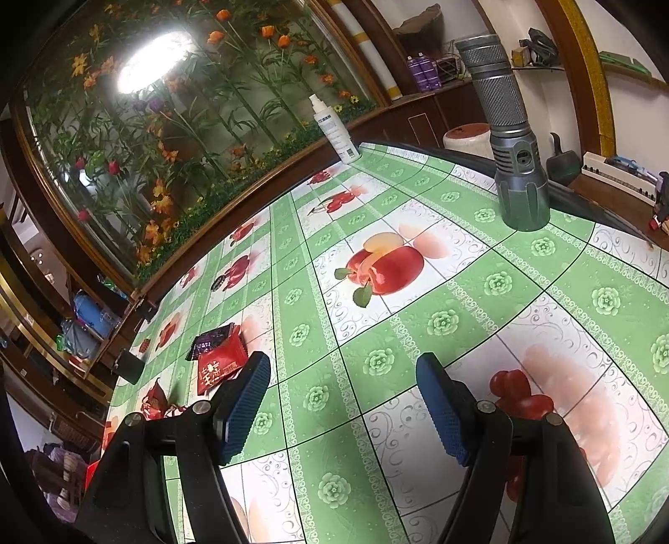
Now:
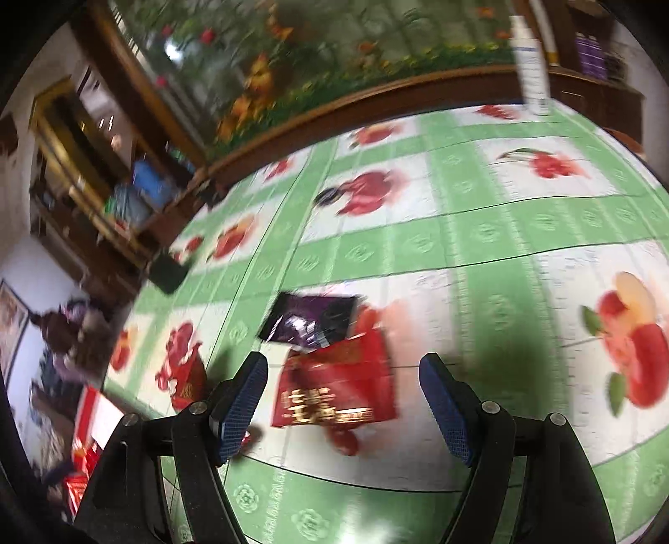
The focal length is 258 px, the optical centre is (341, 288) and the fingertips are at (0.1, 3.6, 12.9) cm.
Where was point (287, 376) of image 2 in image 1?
[199, 365]
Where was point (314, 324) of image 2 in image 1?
[210, 342]
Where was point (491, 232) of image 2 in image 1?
[293, 262]
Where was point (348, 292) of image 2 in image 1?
[226, 323]
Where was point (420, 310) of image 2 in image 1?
[257, 315]
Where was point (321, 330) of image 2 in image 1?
[214, 343]
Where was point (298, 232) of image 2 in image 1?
[204, 309]
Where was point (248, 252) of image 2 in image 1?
[180, 333]
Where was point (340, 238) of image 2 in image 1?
[224, 302]
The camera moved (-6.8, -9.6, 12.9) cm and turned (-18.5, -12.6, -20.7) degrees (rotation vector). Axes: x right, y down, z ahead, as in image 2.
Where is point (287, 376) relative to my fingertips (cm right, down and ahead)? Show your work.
Match in image 1: (199, 365)
Lens distortion: large, but it mostly cancels out here
With the camera's turn undone = (199, 365) rotated by (18.5, 12.6, 20.7) degrees = (265, 239)
Disparity in y = 239 - 376 = -137 px
Pixels from centre = 239 - 288 = -49 px
Depth = (focal length · move down - pixels from centre · move ahead) / disparity = (258 · (-9.6) - (-49) · 12.9) / (-137) = (-2476.8 - (-632.1)) / (-137) = -1844.7 / (-137) = 13.5 cm
Right of the camera ≈ -3.0 cm
Down from the camera ≈ 4.9 cm
From the fingertips = (right, down, depth) - fingertips = (-3.0, 4.9, 13.5) - (0.1, 3.6, 12.9) = (-3.1, 1.3, 0.6) cm
Between the fingers? maybe
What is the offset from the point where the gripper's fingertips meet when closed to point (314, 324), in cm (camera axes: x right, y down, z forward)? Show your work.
Match in image 1: (210, 342)
Lens distortion: large, but it mostly cancels out here
With the camera's turn undone = (210, 342) rotated by (18.5, 12.6, 20.7) degrees = (278, 222)
Disparity in y = 222 - 324 = -102 px
Pixels from centre = 222 - 288 = -66 px
Depth = (focal length · move down - pixels from centre · move ahead) / disparity = (258 · (-9.6) - (-66) · 12.9) / (-102) = (-2476.8 - (-851.4)) / (-102) = -1625.4 / (-102) = 15.9 cm
Right of the camera = (x - centre x) · depth / focal length = (314 - 341) · 15.9 / 258 = -1.7 cm
Down from the camera = (y - centre y) · depth / focal length = (324 - 288) · 15.9 / 258 = 2.2 cm
From the fingertips = (right, down, depth) - fingertips = (-1.7, 2.2, 15.9) - (0.1, 3.6, 12.9) = (-1.8, -1.4, 3.0) cm
Between the fingers? no
